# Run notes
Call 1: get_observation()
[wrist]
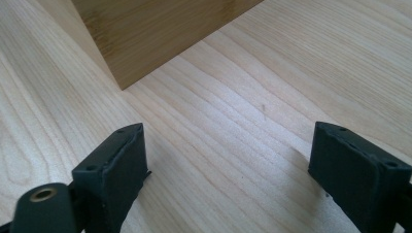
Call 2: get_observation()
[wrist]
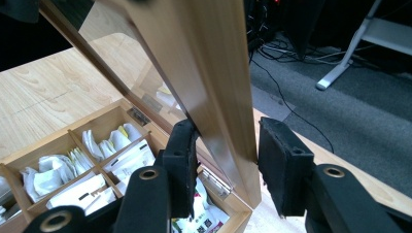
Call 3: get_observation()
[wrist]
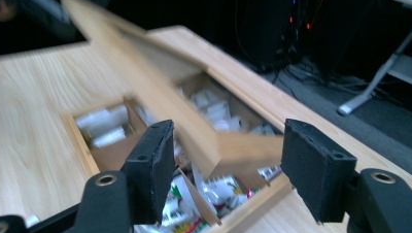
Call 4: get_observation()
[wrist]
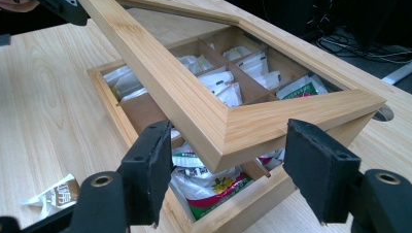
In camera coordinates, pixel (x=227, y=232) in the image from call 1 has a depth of 9 centimetres.
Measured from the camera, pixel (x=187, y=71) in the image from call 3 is 37 centimetres away.
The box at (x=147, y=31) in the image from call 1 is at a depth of 11 centimetres.
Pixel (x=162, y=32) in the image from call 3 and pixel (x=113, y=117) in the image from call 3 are 45 centimetres apart.
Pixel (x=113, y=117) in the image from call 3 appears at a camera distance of 30 centimetres.
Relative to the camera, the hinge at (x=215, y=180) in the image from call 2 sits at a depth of 23 centimetres.
